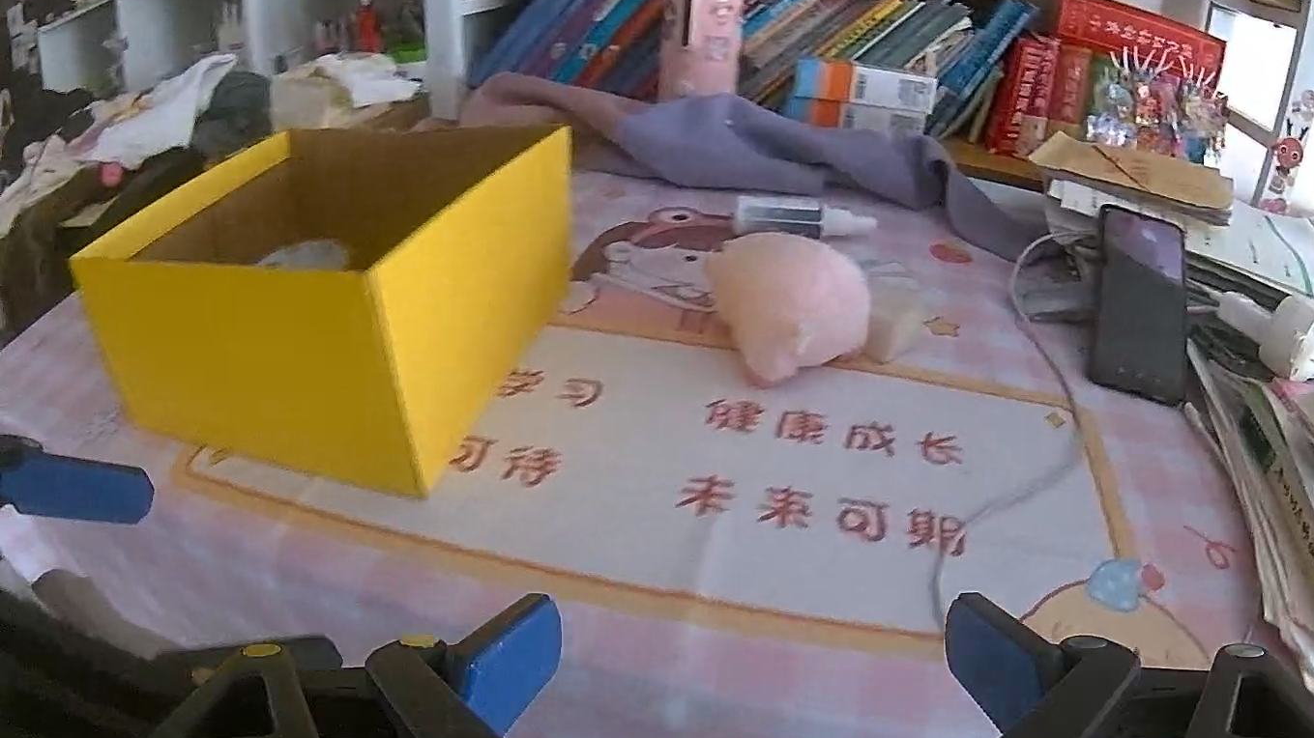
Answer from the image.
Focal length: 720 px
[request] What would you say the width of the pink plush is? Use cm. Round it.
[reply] approx. 9 cm
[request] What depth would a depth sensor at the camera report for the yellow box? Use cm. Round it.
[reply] approx. 25 cm
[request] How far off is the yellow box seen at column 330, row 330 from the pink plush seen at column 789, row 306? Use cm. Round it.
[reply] approx. 22 cm
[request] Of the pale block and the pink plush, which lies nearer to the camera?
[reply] the pink plush
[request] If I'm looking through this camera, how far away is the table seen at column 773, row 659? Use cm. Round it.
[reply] approx. 27 cm
